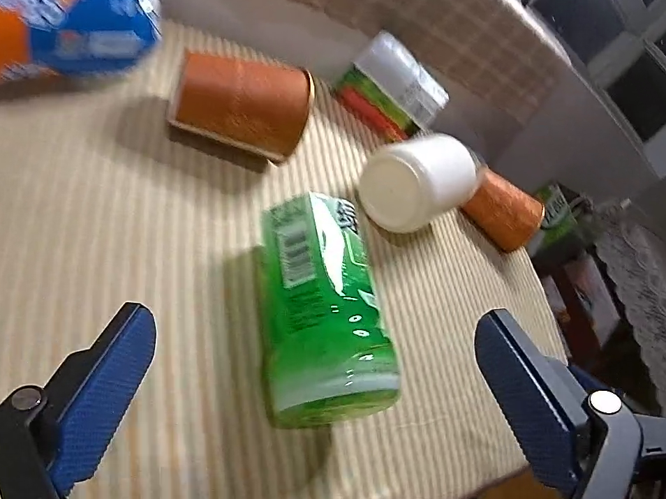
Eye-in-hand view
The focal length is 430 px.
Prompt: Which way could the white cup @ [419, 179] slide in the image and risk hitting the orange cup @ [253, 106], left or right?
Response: left

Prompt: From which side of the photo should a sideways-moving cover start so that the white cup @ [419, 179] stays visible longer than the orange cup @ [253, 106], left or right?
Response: left

